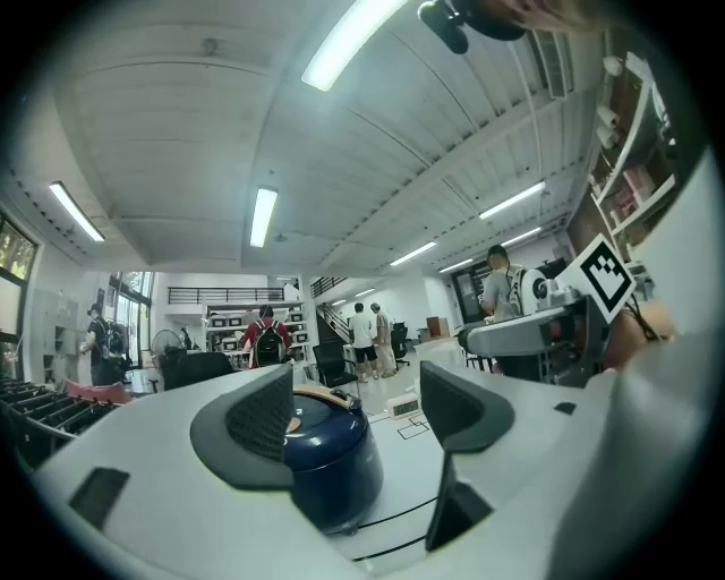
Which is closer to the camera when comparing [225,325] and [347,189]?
[347,189]

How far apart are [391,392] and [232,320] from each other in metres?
2.991

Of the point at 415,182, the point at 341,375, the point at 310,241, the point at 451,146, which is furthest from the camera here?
the point at 310,241

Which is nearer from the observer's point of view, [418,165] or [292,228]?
[418,165]

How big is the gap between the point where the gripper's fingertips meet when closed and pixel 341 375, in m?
2.705

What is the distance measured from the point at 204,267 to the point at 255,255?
107.4cm

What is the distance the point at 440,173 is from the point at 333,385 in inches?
122.61

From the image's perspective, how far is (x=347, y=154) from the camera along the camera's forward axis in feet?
5.015

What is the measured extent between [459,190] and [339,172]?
1.912 m

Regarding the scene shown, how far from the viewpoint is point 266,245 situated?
9.430 ft

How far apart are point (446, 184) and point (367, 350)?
332.1cm

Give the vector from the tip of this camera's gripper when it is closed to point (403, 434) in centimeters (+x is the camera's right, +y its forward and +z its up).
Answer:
(14.3, 37.4, -47.7)

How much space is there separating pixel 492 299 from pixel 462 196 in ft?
6.481

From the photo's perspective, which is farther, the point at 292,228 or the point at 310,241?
the point at 310,241

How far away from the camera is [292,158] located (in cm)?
142.4

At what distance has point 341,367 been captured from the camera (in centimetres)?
262.7

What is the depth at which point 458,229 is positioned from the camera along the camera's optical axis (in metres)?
3.507

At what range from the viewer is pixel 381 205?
2475 millimetres

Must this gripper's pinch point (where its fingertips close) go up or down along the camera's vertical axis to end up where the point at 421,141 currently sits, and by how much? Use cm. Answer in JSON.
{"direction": "up", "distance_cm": 160.3}

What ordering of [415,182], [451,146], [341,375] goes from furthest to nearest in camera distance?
[341,375] → [415,182] → [451,146]

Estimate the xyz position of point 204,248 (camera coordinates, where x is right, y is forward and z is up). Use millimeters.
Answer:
(-2768, 2361, 648)

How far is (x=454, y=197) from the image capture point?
8.055 feet

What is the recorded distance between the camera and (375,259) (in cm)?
457.2

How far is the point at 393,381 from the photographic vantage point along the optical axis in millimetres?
3015

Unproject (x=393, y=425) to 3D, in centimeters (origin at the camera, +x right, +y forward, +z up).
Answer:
(12.6, 55.1, -54.8)

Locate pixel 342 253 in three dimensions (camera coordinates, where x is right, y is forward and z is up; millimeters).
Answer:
(-385, 3490, 667)

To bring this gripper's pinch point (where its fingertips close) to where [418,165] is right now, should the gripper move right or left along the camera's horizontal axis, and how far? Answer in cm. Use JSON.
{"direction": "right", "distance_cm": 69.6}
